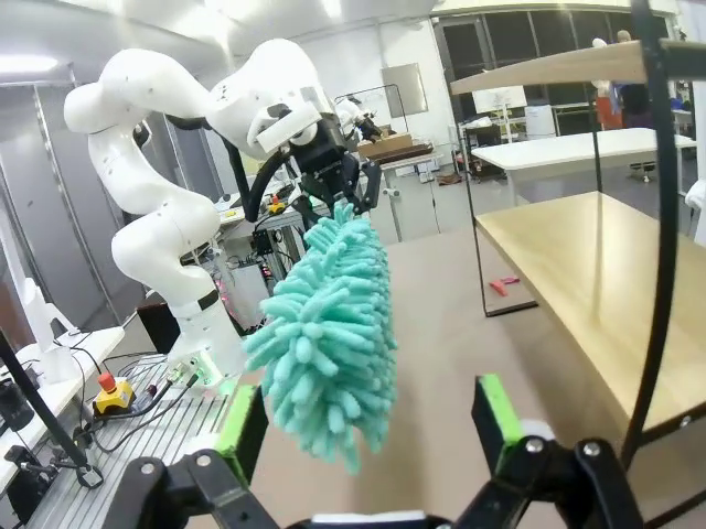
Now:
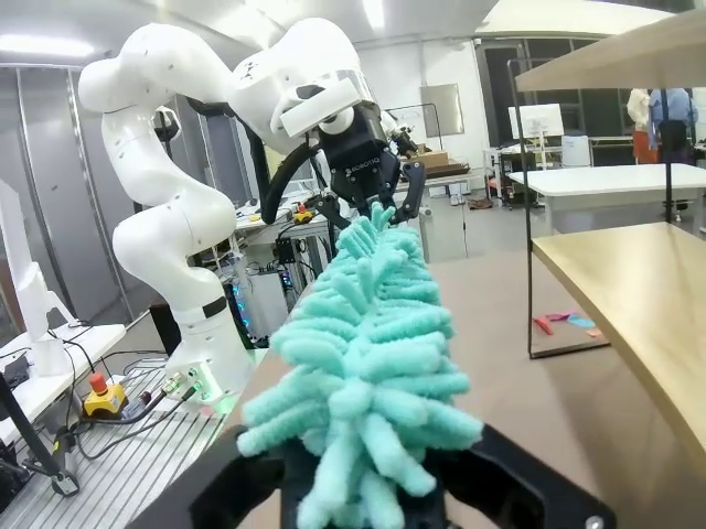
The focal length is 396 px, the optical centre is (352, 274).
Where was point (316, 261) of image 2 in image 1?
[293, 250]
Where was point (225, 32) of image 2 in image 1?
[184, 33]
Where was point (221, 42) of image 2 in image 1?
[180, 43]
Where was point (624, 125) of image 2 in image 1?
[587, 91]
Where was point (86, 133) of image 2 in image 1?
[57, 147]
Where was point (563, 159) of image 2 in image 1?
[527, 129]
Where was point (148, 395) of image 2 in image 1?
[154, 387]
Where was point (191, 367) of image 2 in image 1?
[192, 356]
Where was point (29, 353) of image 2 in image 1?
[36, 364]
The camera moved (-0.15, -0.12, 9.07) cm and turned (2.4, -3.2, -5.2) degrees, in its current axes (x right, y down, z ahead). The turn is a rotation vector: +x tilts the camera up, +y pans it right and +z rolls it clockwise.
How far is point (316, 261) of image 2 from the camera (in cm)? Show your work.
Match in image 1: (293, 250)
Lens distortion: small
Corrected for the turn = (293, 250) rotated by (-2.4, 3.2, 5.2) degrees = (317, 262)
Disparity in x = 317 − 316 = 1 px, too small to triangulate
Depth by eye ≈ 249.4 cm
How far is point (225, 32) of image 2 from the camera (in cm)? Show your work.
Match in image 1: (184, 33)
Lens distortion: too large to triangulate
Depth by eye ≈ 342.6 cm
